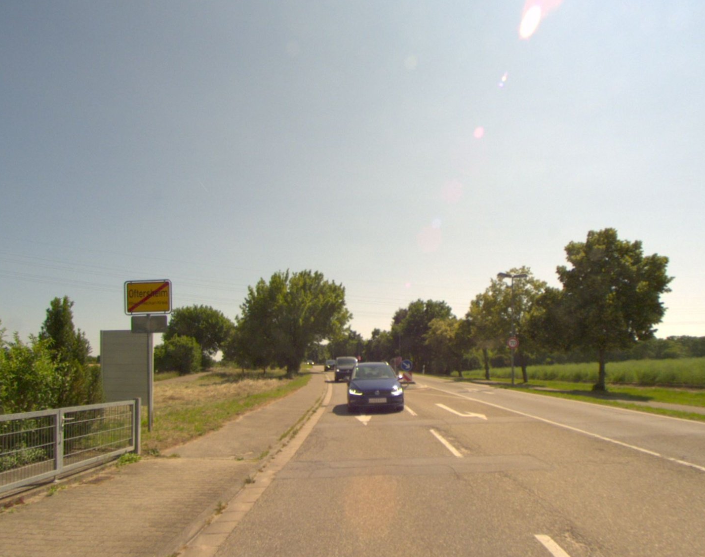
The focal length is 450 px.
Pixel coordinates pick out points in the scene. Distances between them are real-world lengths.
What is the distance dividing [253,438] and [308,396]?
38.7ft

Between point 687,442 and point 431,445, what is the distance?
475 cm

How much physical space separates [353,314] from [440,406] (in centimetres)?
4424

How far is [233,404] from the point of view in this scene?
655 inches

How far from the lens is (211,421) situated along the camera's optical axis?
12147 mm

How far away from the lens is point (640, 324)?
858 inches

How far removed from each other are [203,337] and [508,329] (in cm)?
6144

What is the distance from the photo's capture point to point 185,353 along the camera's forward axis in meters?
69.8

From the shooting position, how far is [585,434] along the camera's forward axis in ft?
29.1

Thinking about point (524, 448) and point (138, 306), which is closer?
point (524, 448)

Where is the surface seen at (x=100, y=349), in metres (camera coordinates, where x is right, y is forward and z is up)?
(-5.92, 10.71, -1.70)

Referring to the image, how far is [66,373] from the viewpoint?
7145 mm

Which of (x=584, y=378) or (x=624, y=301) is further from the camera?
(x=584, y=378)

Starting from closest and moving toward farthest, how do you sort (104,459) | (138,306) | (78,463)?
1. (104,459)
2. (78,463)
3. (138,306)

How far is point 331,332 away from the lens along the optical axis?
182ft

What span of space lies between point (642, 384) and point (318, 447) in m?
28.2

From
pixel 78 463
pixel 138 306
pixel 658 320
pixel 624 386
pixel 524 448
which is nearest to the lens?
pixel 78 463

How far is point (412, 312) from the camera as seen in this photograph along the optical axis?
66.3m

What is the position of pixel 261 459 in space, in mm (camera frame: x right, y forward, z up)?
(-1574, 7378, -3100)

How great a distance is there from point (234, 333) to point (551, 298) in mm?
56589

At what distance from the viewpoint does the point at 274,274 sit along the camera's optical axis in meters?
56.0

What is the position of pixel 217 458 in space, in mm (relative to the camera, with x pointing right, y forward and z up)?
(-2386, 7570, -3145)

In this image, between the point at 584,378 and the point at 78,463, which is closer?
the point at 78,463
